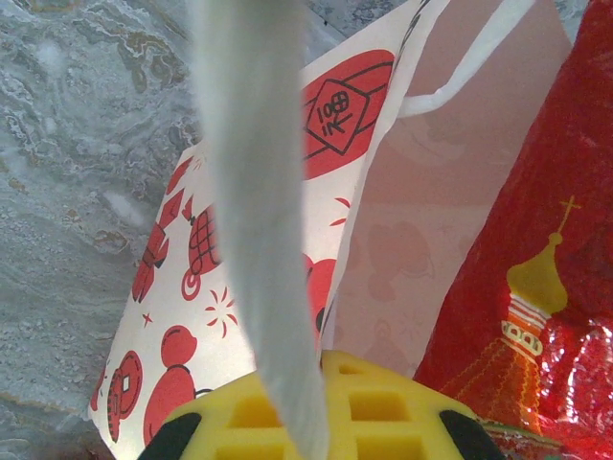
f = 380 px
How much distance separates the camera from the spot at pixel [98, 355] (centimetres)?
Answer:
Around 26 centimetres
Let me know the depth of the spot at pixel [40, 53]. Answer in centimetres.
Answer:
Around 25 centimetres
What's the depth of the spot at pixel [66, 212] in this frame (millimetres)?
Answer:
Around 250 millimetres
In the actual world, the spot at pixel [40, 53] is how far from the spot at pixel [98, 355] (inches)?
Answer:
Around 8 inches
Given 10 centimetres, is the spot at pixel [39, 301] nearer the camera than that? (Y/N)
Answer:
N
